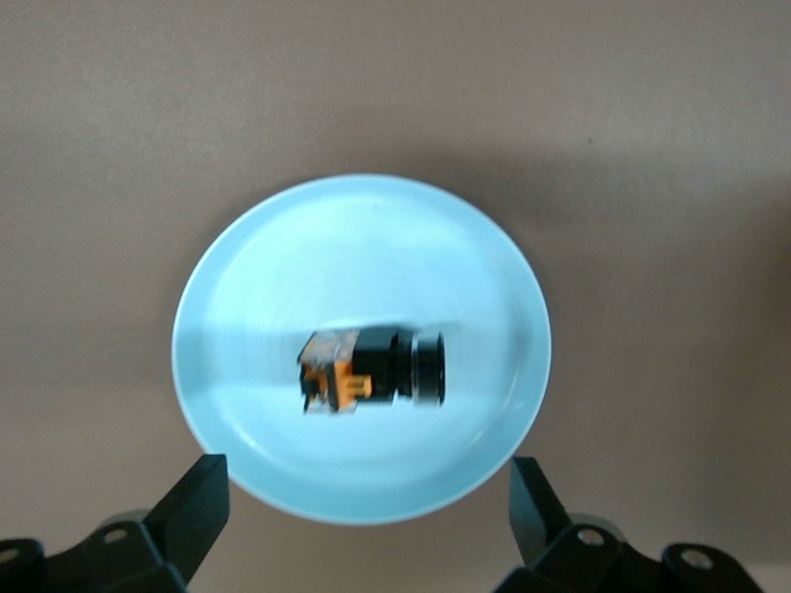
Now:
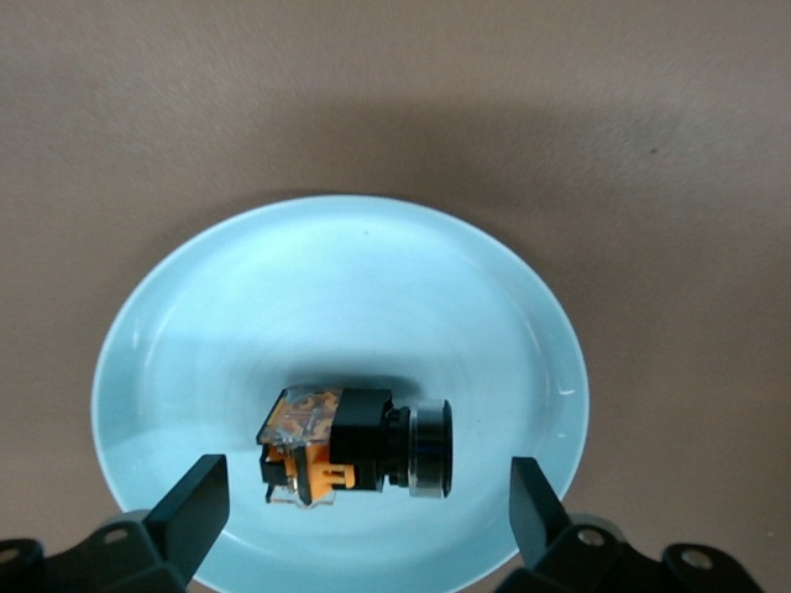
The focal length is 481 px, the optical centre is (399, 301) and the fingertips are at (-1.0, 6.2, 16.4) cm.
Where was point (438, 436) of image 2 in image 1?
[433, 357]
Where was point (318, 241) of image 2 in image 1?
[337, 214]
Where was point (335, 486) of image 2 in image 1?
[356, 396]
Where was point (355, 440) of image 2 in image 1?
[371, 359]
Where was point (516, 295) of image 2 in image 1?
[492, 254]
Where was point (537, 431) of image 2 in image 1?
[513, 364]
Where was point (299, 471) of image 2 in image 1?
[329, 384]
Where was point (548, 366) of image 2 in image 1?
[519, 310]
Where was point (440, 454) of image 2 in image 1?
[435, 369]
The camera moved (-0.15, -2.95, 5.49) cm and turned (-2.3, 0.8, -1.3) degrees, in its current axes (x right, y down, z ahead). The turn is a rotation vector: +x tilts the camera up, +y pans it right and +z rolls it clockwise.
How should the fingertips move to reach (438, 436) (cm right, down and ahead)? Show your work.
Same point in image 1: (433, 357)
Lens distortion: small
With the camera's turn undone = (433, 357) rotated by (2.3, -0.8, 1.3) degrees = (425, 338)
Parallax in y = 338 - 436 = -98 px
Pixels from centre = 338 - 301 = 37 px
Depth = (focal length * move down - pixels from centre * move ahead) / parallax = (481 * (-2.95) - 37 * 5.49) / (-98) = (-1418.95 - 203.13) / (-98) = -1622.08 / (-98) = 16.6 cm
Right of the camera = (x - centre x) * depth / focal length = (438 - 399) * 16.6 / 481 = 1.3 cm
Down from the camera = (y - centre y) * depth / focal length = (436 - 301) * 16.6 / 481 = 4.7 cm
Offset = (right, down, depth) - fingertips = (1.3, 4.7, 16.6) - (-1.0, 6.2, 16.4) = (2.3, -1.5, 0.2) cm
Would closing now pinch that exact spot? maybe
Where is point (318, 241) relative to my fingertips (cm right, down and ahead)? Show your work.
Same point in image 1: (337, 214)
Lens distortion: small
With the camera's turn undone = (337, 214) rotated by (2.3, -0.8, 1.3) degrees = (332, 192)
Parallax in y = 192 - 241 = -49 px
Pixels from centre = 192 - 301 = -109 px
Depth = (focal length * move down - pixels from centre * move ahead) / parallax = (481 * (-2.95) - (-109) * 5.49) / (-49) = (-1418.95 - (-598.41)) / (-49) = -820.54 / (-49) = 16.7 cm
Right of the camera = (x - centre x) * depth / focal length = (318 - 399) * 16.7 / 481 = -2.8 cm
Down from the camera = (y - centre y) * depth / focal length = (241 - 301) * 16.7 / 481 = -2.1 cm
Offset = (right, down, depth) - fingertips = (-2.8, -2.1, 16.7) - (-1.0, 6.2, 16.4) = (-1.8, -8.3, 0.3) cm
Would closing now pinch that exact spot? no
